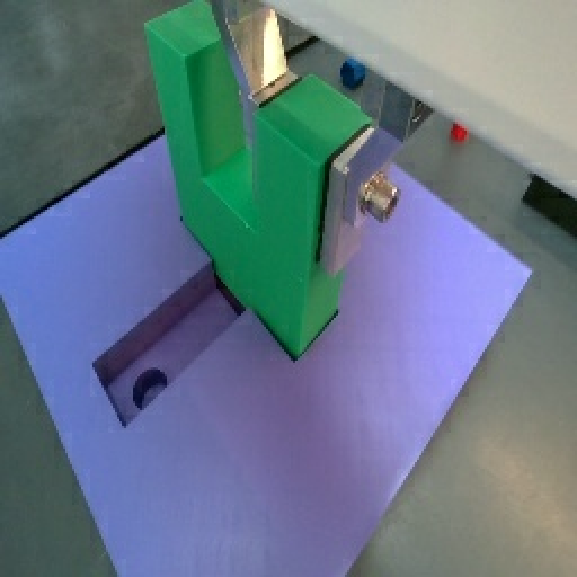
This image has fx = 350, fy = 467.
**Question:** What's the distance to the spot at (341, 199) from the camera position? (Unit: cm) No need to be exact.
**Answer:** Roughly 12 cm.

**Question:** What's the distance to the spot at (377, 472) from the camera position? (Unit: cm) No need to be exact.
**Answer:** Roughly 15 cm.

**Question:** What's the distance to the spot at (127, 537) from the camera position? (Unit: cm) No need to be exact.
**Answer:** Roughly 14 cm.

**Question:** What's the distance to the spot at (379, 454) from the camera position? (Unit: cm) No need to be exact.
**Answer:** Roughly 16 cm.

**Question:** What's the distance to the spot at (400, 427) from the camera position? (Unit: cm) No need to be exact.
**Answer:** Roughly 16 cm.

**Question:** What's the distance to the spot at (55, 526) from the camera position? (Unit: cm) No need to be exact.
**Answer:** Roughly 19 cm.

